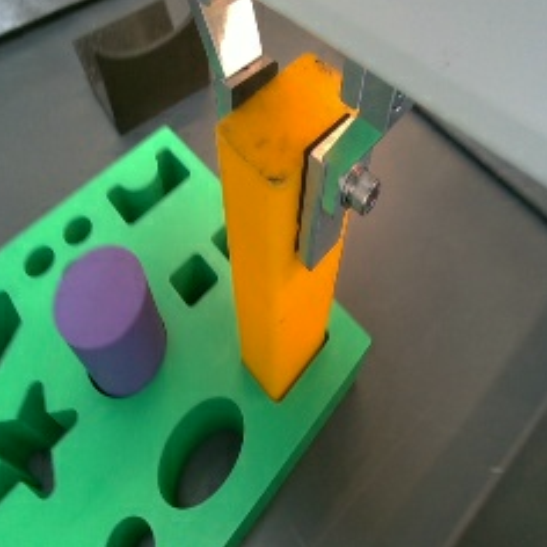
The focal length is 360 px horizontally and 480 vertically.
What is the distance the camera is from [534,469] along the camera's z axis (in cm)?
23.4

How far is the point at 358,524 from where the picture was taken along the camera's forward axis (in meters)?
0.236

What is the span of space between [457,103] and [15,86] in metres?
0.524

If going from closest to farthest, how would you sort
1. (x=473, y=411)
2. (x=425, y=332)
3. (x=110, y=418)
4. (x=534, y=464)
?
1. (x=110, y=418)
2. (x=534, y=464)
3. (x=473, y=411)
4. (x=425, y=332)

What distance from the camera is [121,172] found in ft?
0.982

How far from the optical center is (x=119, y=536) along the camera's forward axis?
0.631ft

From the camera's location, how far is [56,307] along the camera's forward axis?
0.186 meters

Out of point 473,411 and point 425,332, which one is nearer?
point 473,411

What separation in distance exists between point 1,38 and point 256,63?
52.1 centimetres

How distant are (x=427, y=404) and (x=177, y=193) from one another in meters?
0.228

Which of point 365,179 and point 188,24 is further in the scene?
point 188,24

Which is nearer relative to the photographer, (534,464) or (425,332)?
(534,464)

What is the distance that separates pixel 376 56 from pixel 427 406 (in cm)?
24.4

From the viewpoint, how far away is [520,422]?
0.880 ft

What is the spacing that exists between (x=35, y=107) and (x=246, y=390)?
380 mm

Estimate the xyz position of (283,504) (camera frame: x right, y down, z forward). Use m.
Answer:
(0.007, 0.116, 0.240)

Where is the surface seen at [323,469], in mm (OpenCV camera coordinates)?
(34, 102, 250)

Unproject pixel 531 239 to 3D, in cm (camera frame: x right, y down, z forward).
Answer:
(23.8, -2.3, 34.4)

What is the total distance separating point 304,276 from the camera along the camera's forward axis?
0.160m

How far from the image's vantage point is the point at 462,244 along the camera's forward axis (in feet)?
1.113

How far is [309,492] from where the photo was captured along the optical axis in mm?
243

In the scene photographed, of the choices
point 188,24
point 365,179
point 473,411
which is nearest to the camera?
point 365,179

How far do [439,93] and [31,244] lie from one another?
0.290 m
